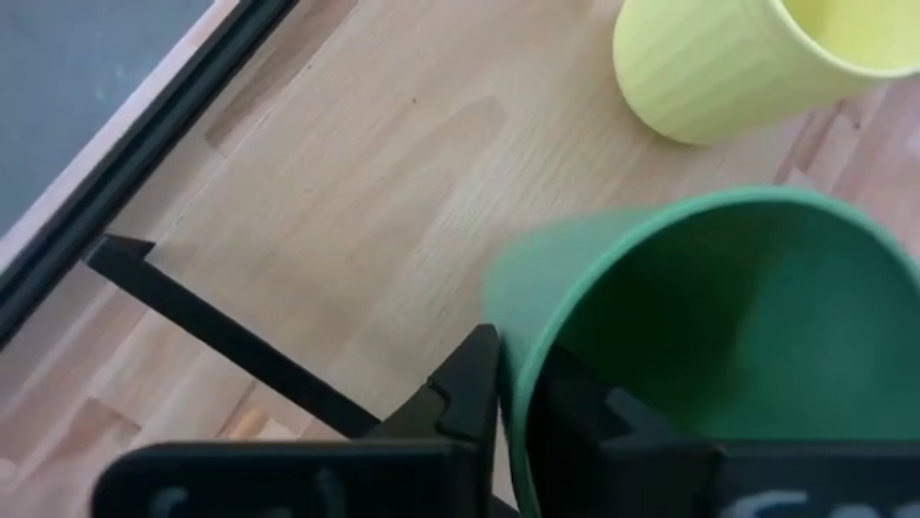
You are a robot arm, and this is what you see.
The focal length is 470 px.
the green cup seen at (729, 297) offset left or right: right 0.07 m
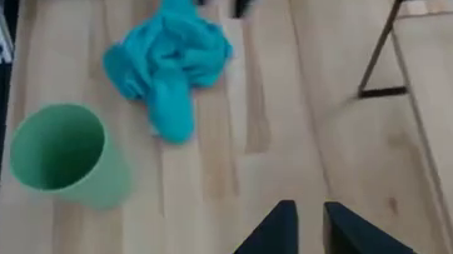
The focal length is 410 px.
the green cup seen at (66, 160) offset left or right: left 0.23 m
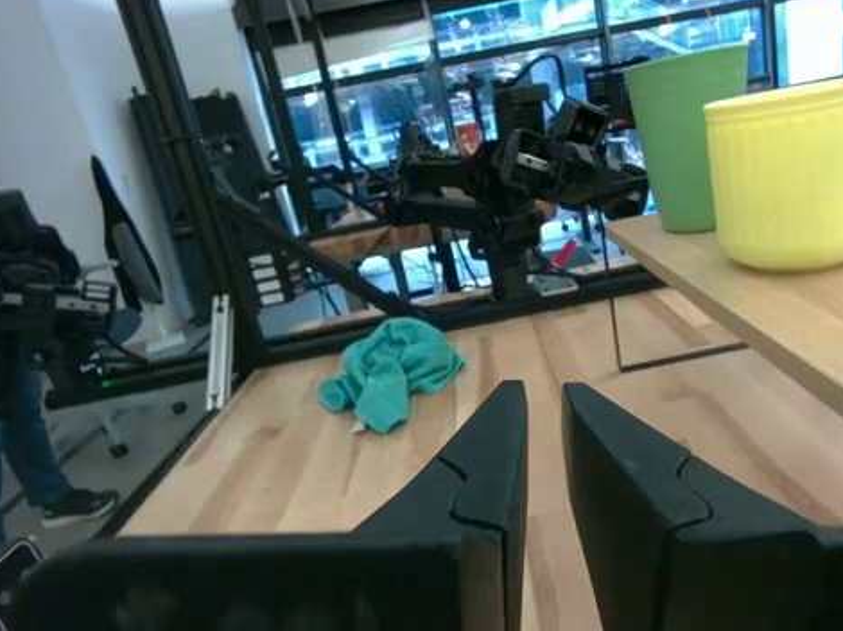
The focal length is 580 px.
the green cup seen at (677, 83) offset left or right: right 0.11 m
